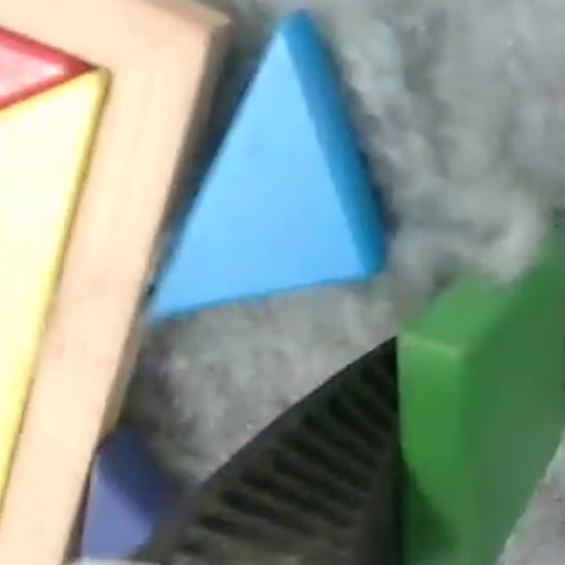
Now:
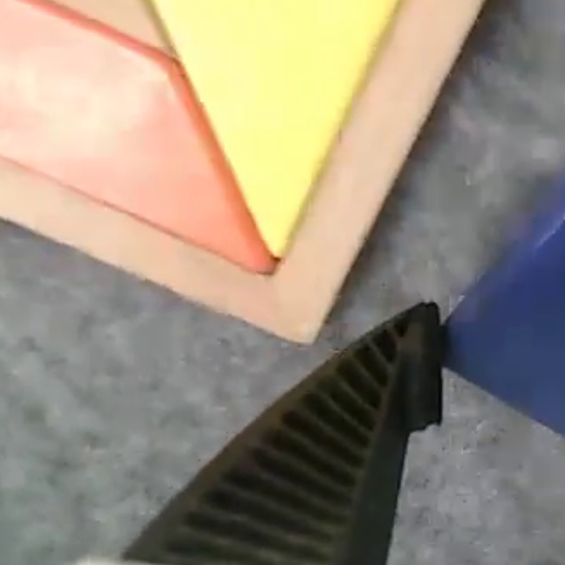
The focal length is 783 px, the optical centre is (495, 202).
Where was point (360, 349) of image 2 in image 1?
on the gripper
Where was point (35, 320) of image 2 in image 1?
out of view
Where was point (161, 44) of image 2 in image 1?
out of view
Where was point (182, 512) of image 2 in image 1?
on the gripper
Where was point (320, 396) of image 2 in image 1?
on the gripper
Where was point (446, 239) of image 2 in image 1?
out of view
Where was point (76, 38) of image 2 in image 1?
out of view
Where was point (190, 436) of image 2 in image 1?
out of view
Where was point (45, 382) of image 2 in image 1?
out of view
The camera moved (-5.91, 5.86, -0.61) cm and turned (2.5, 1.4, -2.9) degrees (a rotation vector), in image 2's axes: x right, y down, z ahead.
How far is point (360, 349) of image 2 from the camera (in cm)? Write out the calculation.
In image 1: it moves with the camera, so can't triangulate
Estimated depth: about 11.1 cm
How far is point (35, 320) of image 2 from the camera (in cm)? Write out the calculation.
In image 1: out of view, so can't triangulate
Estimated depth: about 13.7 cm
